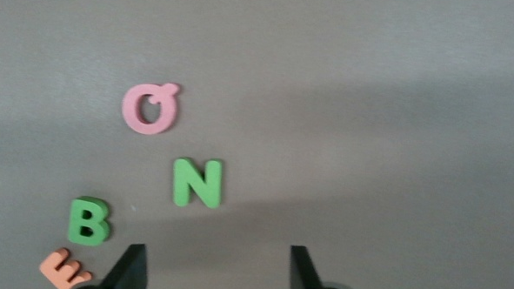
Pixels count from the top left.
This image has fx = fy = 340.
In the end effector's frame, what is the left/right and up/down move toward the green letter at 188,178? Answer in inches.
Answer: Shift 0.9 in to the left and 1.4 in up.
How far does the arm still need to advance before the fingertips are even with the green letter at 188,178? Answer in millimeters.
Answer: 55 mm or so.
